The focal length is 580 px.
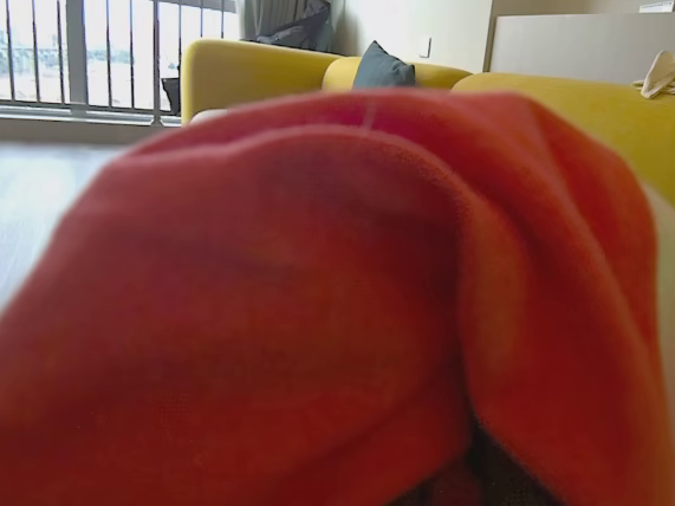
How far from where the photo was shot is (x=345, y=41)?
3248 millimetres

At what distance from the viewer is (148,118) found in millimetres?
3475

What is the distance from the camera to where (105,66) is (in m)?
3.490

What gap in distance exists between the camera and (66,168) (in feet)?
8.939

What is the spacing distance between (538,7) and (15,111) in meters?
2.697

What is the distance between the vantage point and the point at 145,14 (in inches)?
135.92

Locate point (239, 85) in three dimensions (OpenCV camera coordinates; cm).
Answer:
(-43.1, -75.2, 270.3)

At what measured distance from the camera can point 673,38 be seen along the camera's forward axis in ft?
4.202

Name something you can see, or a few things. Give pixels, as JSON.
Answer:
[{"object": "garment", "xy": [311, 320]}]

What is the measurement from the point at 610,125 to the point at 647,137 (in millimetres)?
89

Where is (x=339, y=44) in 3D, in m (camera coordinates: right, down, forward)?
(0.013, -1.200, 3.346)

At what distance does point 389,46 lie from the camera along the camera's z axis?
278.6 cm

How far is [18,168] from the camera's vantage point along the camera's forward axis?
8.777 feet

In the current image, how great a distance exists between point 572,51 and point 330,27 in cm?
207.8
